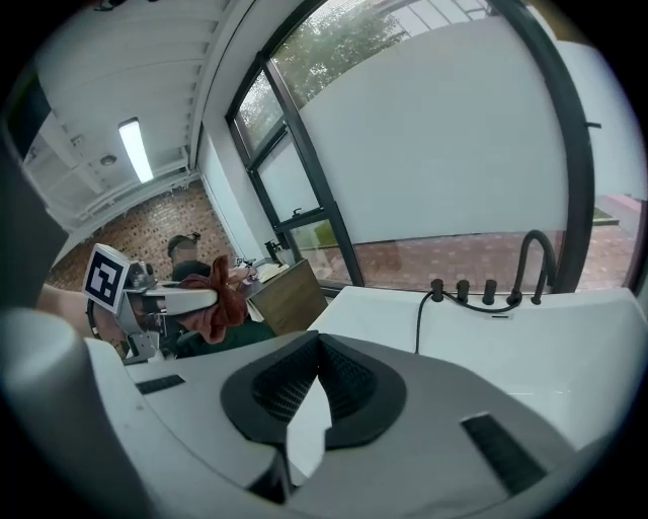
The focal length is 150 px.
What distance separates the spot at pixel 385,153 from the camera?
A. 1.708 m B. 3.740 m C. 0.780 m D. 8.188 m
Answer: C
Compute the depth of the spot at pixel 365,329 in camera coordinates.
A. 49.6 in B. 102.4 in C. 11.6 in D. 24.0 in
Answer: D
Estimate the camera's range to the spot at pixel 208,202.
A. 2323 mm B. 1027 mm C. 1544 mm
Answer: A
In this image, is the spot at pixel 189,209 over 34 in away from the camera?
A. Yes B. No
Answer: A
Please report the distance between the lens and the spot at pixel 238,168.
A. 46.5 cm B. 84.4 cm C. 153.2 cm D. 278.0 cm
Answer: C
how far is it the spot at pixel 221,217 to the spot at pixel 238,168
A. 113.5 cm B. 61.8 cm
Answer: A
